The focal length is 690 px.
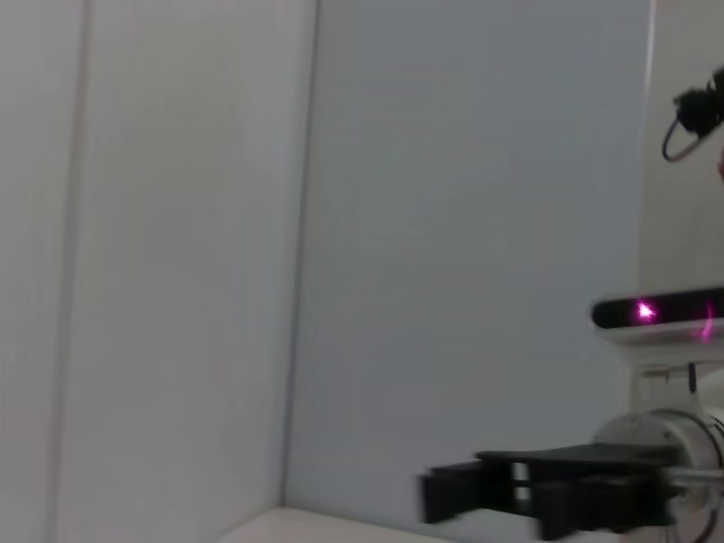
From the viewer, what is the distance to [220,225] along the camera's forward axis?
0.694 m

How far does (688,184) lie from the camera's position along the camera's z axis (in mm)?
1616

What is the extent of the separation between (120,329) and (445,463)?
412 millimetres

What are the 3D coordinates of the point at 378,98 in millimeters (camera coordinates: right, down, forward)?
(30, -217, 851)

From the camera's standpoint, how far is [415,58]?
83.4 centimetres

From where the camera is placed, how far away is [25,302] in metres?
0.468

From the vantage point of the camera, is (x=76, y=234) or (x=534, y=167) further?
(x=534, y=167)

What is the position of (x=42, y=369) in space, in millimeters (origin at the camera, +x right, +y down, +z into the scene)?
(-219, 67, 488)

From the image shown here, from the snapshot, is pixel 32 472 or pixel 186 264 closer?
pixel 32 472

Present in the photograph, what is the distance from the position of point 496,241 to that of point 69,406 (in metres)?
0.479

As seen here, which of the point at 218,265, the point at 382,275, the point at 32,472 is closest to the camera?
the point at 32,472

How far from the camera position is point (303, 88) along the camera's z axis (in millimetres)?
864

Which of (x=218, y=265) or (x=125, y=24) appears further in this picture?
(x=218, y=265)

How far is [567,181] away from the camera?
75.9 centimetres

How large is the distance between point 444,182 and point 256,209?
0.223 meters

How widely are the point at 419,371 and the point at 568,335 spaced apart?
17.4 cm

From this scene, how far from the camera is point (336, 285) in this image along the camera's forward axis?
0.856 m

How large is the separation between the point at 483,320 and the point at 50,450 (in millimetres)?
469

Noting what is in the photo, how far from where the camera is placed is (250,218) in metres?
0.754

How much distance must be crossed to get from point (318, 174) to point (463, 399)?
1.090 feet

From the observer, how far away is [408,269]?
82.2 cm

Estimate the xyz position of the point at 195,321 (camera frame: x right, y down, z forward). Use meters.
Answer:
(-0.153, 0.046, 0.665)

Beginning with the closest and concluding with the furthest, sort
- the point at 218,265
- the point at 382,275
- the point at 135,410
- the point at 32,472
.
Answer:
the point at 32,472 → the point at 135,410 → the point at 218,265 → the point at 382,275
